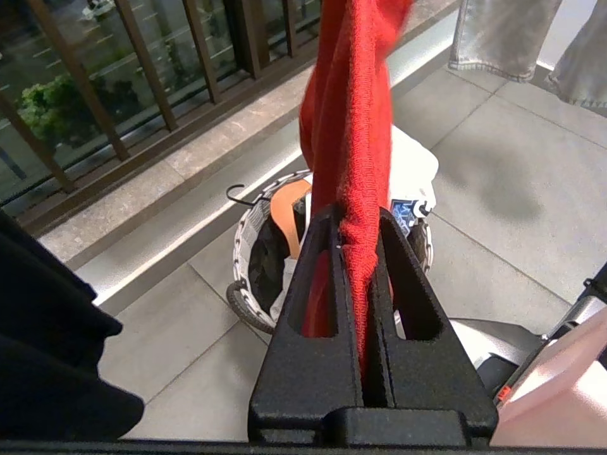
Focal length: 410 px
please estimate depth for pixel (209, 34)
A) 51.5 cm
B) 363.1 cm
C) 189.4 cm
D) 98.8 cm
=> D
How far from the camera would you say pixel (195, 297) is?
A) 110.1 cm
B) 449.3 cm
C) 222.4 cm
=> A
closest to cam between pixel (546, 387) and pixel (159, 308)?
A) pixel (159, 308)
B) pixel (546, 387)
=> B
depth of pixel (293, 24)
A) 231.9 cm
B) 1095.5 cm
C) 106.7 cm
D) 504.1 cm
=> C
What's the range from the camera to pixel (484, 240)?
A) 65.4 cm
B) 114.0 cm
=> B
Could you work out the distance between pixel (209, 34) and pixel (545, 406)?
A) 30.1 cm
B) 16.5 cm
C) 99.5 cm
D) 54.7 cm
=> C
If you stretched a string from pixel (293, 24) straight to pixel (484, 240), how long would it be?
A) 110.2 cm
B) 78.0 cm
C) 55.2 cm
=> B
